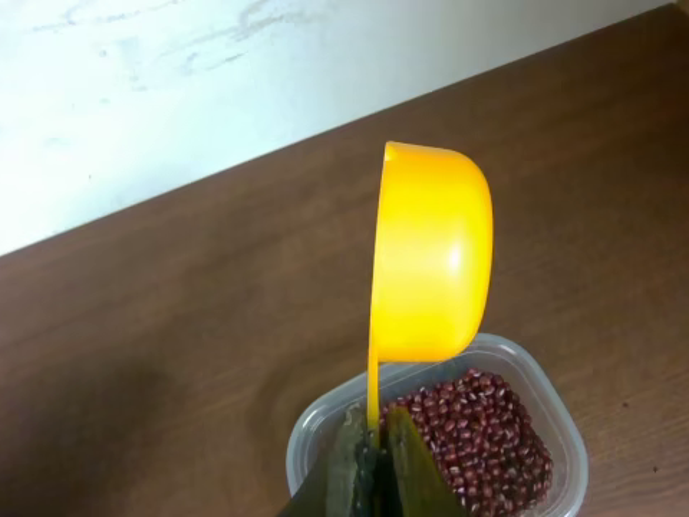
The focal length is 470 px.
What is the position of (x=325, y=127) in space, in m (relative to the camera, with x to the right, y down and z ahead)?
(-0.019, -0.141, 0.502)

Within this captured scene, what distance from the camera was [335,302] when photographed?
40.2 cm

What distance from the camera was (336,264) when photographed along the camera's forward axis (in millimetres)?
420

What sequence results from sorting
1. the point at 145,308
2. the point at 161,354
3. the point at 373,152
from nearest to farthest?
the point at 161,354 → the point at 145,308 → the point at 373,152

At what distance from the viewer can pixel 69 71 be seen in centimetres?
38.2

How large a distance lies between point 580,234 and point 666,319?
0.094 meters

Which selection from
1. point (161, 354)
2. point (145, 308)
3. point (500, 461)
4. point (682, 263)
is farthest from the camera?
point (145, 308)

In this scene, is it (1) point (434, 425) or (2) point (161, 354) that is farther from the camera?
(2) point (161, 354)

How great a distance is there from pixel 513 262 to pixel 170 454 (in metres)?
0.312

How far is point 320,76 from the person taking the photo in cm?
45.3

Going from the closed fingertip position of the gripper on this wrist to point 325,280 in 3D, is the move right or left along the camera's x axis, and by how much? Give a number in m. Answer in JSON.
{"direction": "left", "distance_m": 0.024}

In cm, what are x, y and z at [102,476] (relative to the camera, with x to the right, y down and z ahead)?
(-18.3, 16.5, 36.7)

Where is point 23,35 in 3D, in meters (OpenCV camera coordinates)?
(-0.231, -0.162, 0.354)

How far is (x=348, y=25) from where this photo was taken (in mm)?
419

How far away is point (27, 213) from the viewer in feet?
1.563

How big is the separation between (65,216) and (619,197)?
0.535 m

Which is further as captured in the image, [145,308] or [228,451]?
[145,308]

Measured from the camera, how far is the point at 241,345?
39.9cm

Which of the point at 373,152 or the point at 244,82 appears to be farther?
the point at 373,152

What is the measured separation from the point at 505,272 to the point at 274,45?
281mm

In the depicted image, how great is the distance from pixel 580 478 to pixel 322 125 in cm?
39.9

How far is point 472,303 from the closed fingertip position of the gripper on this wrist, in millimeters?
32

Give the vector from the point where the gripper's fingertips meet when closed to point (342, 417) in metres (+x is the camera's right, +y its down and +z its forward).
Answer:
(-0.008, 0.064, 0.198)

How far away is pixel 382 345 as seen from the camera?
9.9 centimetres

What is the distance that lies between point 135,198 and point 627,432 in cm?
49.0

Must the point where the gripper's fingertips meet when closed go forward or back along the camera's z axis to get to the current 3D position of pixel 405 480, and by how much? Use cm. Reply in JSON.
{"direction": "back", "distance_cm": 3.2}

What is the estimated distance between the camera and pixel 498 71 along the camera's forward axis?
50.5cm
